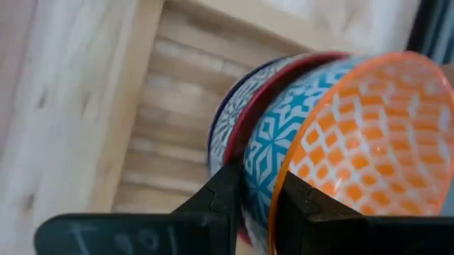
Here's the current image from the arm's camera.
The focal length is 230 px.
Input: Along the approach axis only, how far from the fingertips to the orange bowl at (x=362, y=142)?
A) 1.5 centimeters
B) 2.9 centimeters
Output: B)
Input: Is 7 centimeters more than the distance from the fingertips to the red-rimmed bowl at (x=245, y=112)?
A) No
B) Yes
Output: B)
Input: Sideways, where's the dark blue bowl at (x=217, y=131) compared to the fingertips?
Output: left by 1.8 centimeters
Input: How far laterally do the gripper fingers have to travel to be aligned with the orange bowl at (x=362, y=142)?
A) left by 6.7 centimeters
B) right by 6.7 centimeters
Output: B)
